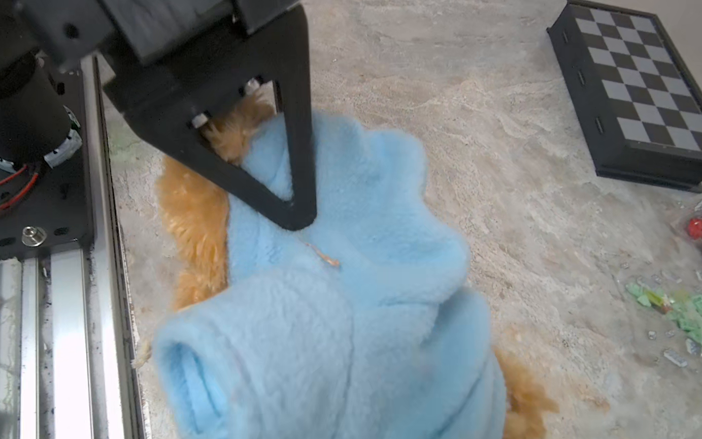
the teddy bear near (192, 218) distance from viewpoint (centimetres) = 14.1
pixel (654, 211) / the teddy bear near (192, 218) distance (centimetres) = 46.2
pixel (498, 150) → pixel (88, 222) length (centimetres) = 39.7
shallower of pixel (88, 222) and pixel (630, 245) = pixel (88, 222)
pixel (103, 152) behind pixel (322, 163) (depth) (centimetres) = 13.6
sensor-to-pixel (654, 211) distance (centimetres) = 40.3
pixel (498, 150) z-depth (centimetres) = 40.3
